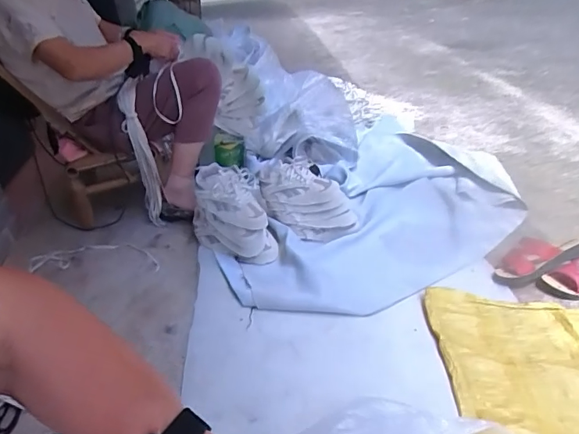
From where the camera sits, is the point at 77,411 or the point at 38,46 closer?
the point at 77,411

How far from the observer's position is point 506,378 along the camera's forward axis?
36.32 inches

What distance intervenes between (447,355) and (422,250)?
1.166ft

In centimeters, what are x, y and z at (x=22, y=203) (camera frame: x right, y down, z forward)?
(-87.7, -4.6, 141.6)

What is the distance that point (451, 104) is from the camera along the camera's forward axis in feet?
7.273

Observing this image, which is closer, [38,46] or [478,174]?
[38,46]

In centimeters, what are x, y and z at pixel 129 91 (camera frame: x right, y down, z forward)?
(-45.7, -35.8, 125.0)

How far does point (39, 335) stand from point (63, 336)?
0.052 feet

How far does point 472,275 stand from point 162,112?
37.13 inches

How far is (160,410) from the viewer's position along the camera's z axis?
0.292 metres

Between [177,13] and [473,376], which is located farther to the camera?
[177,13]

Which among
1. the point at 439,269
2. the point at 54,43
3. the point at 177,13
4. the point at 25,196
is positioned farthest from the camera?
the point at 177,13

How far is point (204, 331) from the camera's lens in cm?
101.1

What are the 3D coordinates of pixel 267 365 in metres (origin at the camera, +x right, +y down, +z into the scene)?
(-0.047, 0.306, 0.928)

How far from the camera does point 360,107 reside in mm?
2037

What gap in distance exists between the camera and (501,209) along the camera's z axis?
56.37 inches

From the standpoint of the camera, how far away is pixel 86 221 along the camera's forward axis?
1.395 metres

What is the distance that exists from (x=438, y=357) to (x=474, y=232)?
503 millimetres

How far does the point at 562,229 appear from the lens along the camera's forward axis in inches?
53.59

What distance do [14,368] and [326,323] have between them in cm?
79.8

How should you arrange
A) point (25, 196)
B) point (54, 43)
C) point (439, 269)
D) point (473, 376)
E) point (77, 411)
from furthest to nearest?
1. point (25, 196)
2. point (439, 269)
3. point (54, 43)
4. point (473, 376)
5. point (77, 411)

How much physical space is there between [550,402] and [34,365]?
921mm

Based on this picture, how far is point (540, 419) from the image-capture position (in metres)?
0.852
